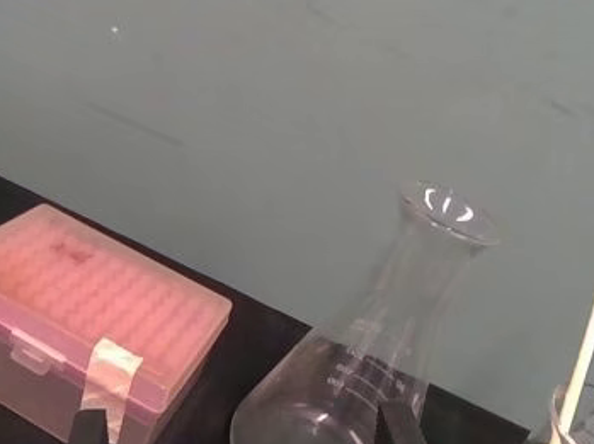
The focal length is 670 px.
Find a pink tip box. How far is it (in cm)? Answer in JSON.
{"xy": [45, 286], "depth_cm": 29.9}
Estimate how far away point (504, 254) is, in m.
0.63
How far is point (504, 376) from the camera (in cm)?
67.1
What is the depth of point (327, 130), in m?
0.65
